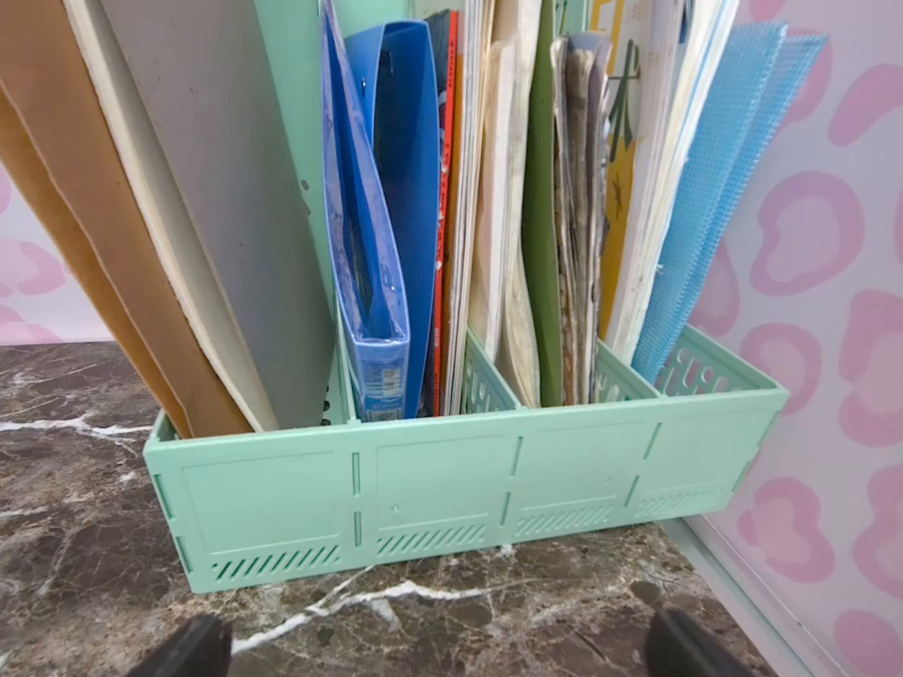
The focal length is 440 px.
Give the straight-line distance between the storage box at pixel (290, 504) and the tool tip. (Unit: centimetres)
12.6
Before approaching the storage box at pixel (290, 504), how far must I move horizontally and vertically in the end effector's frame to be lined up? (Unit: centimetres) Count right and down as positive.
-6.7, 4.7
